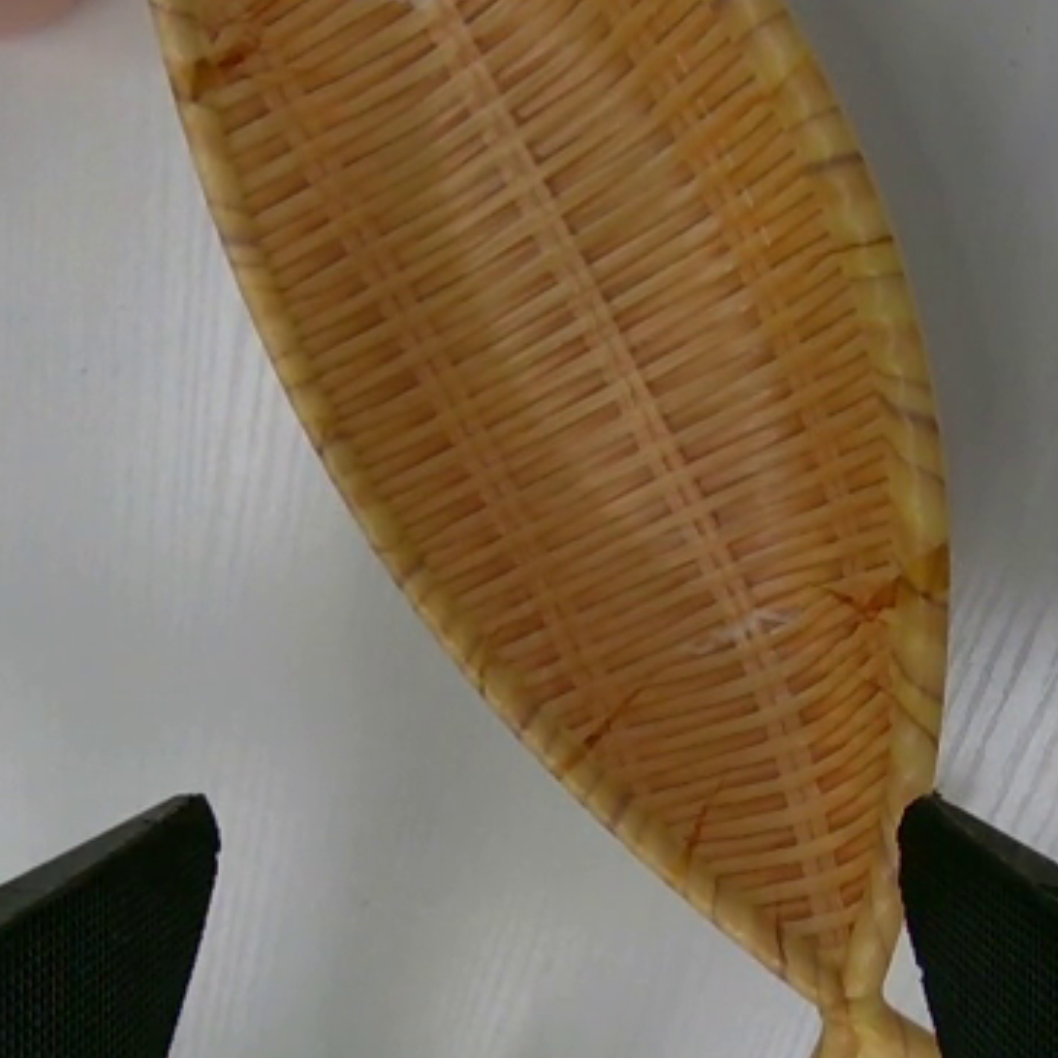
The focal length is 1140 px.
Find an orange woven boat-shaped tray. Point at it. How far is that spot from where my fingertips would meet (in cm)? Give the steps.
Where the fingertips would meet: pixel (549, 818), depth ~ 14.9 cm
Orange woven boat-shaped tray: pixel (556, 231), depth ~ 20.6 cm
Ahead = object depth - fingertip depth = 20.6 - 14.9 = 5.7 cm
Right of the fingertips ~ 0.0 cm
Down from the fingertips ~ -9.9 cm
Straight-line distance = sqrt(ahead**2 + right**2 + down**2) = sqrt(5.7**2 + 0.0**2 + (-9.9)**2) = 11.4 cm
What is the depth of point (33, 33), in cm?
23.4
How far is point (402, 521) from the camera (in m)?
0.214
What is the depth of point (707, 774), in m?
0.213
